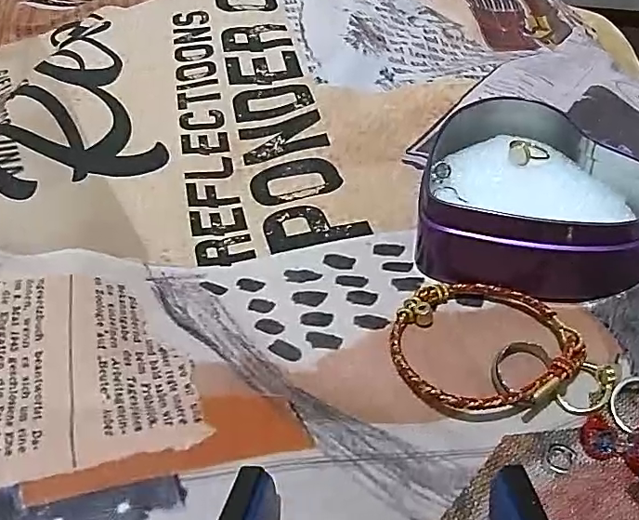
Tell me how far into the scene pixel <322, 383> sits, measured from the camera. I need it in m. ~0.173 m
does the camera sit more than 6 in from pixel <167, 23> yep
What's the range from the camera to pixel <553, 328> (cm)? ~18.8 cm
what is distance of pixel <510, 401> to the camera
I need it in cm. ~16.4 cm
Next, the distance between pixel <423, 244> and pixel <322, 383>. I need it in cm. ~6.5 cm
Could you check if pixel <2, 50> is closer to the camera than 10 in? nope
